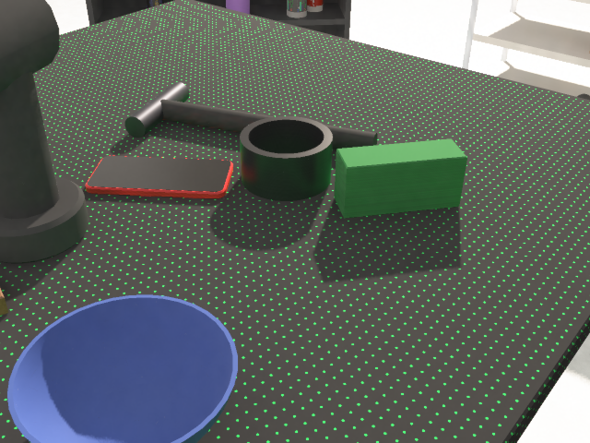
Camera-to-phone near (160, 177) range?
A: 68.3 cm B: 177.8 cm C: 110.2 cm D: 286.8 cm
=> A
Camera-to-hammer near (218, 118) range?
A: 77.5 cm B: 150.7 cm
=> A
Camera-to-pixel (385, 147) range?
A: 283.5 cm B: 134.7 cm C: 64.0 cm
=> C
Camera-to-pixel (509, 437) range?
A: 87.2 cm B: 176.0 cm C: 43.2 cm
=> C
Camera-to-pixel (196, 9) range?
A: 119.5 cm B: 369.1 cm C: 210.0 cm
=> A
